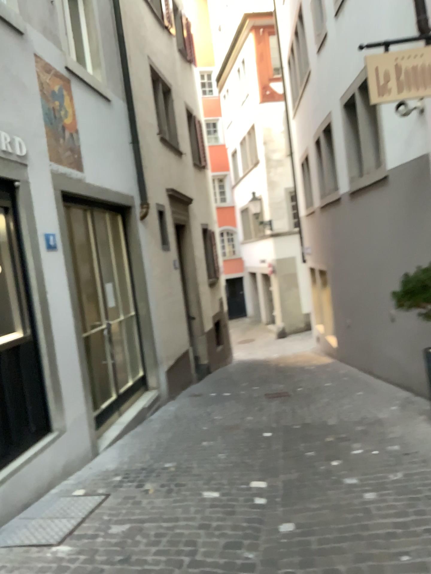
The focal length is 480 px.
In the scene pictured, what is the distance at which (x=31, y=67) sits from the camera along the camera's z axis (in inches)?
158

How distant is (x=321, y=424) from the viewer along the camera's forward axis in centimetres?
473

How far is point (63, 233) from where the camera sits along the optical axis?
4398mm

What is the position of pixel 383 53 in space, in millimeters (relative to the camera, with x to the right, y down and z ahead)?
(1385, -1857, 3938)

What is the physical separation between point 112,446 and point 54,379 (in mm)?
1136

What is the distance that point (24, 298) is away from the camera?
387cm

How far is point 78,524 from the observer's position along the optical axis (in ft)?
9.89

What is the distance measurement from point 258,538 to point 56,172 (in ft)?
11.2

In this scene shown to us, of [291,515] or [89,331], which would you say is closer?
[291,515]

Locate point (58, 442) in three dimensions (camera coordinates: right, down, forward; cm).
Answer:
(-125, 129, 387)

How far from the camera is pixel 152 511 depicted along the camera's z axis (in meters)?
3.10

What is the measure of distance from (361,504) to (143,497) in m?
1.45

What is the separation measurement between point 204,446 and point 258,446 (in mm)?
502

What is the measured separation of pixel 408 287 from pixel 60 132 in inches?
138

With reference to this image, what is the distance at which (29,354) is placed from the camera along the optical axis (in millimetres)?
3740

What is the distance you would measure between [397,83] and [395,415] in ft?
10.00

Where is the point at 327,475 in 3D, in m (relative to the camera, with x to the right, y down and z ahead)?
(0.80, 1.37, 3.40)

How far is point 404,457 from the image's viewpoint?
11.6ft

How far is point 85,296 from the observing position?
477cm
